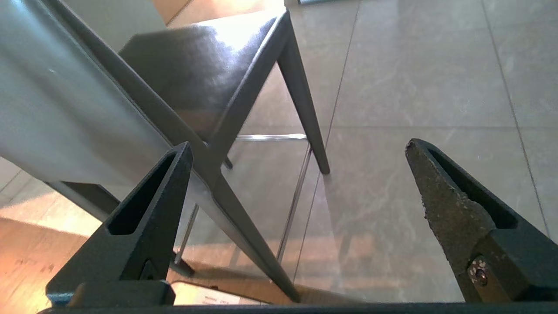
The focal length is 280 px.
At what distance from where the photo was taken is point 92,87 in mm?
220

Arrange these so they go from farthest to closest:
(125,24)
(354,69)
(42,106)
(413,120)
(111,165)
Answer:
(354,69)
(413,120)
(125,24)
(111,165)
(42,106)

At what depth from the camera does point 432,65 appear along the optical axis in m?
1.117

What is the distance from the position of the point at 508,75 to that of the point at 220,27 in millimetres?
1022

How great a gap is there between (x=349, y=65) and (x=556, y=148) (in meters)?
0.776

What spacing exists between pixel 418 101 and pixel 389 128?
16.8 centimetres

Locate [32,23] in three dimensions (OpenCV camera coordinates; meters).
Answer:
(-0.160, -0.088, 0.181)

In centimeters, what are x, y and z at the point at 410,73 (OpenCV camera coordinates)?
(53.3, -34.6, 112.3)

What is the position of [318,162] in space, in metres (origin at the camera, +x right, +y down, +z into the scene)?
(0.123, 0.010, 0.882)

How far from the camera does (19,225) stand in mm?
1223

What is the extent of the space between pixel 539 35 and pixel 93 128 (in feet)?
4.851

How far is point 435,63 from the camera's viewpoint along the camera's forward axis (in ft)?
3.683

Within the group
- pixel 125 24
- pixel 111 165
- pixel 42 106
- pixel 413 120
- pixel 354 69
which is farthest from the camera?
pixel 354 69

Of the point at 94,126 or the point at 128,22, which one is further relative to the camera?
the point at 128,22

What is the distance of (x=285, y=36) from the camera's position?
0.535 metres

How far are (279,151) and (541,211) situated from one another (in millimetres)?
768

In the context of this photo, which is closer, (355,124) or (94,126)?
(94,126)

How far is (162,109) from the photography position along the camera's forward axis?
272 mm

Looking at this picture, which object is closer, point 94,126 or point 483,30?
point 94,126

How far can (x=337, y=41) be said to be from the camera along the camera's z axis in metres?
1.414

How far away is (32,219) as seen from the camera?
1.224 metres

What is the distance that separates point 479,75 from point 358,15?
757 mm

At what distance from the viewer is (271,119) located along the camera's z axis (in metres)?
1.195
